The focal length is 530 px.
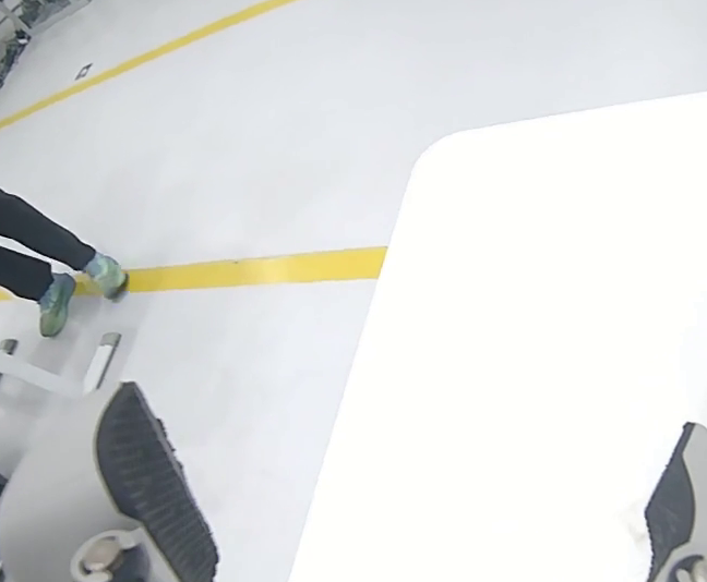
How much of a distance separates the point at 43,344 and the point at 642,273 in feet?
7.243

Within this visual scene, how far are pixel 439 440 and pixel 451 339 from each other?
9.2cm

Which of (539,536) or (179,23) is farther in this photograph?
(179,23)

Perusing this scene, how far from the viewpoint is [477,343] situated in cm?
43.4

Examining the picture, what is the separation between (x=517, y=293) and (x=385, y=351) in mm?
129

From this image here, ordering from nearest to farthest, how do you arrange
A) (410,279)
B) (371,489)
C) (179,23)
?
1. (371,489)
2. (410,279)
3. (179,23)

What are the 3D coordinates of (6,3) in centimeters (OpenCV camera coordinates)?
(-274.0, -225.4, 472.3)

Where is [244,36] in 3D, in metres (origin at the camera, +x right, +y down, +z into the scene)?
(-0.461, -1.086, 2.540)

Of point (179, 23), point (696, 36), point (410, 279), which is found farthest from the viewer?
point (179, 23)

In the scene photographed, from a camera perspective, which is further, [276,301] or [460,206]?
[276,301]

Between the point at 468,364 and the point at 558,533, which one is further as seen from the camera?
the point at 468,364

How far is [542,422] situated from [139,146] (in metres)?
2.492

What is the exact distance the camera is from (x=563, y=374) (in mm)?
380

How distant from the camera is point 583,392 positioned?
1.196 ft

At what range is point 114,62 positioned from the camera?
3.228 metres

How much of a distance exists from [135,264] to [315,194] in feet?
2.546

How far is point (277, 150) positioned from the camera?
6.353 feet

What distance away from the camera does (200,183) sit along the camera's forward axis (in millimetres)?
2086

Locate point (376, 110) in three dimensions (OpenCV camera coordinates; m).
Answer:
(0.079, -0.559, 1.772)

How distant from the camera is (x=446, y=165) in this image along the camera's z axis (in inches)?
22.49

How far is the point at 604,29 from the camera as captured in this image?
146.1 cm

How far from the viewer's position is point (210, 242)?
1.861 m

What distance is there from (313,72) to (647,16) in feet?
3.708
